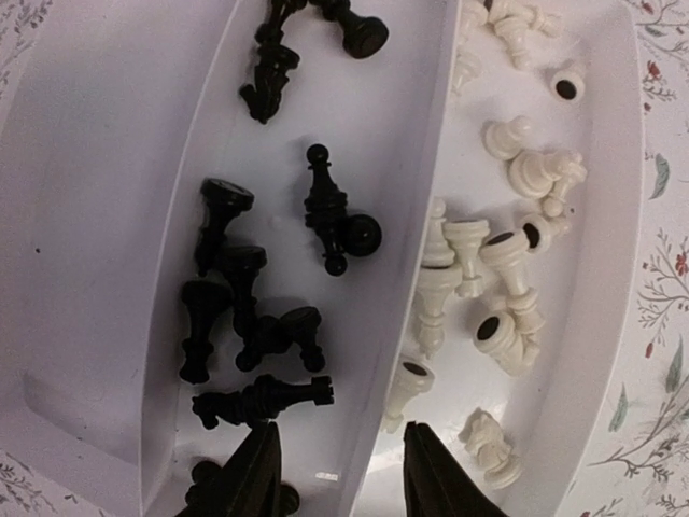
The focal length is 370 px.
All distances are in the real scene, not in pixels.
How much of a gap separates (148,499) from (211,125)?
15.2 cm

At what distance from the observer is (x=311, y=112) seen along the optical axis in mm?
142

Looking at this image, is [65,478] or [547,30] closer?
[65,478]

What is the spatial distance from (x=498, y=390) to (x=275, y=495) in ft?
0.32

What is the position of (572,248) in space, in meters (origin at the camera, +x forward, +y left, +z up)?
(0.137, -0.099, 0.002)

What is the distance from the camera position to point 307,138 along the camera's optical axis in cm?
14.1

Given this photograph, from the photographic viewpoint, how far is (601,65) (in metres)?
0.13

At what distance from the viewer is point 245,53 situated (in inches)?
5.20

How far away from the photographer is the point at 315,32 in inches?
5.61

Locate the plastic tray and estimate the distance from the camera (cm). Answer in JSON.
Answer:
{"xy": [98, 215], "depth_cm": 14.4}

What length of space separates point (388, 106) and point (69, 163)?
0.509 feet

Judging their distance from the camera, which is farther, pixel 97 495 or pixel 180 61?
pixel 180 61

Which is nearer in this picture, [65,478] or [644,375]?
[65,478]

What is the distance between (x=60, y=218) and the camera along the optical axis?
0.473ft

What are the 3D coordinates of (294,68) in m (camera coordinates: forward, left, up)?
(0.137, 0.019, 0.076)

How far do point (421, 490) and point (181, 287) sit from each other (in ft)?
0.35

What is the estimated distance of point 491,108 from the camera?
14.0cm

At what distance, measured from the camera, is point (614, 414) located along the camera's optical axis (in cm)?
13.5
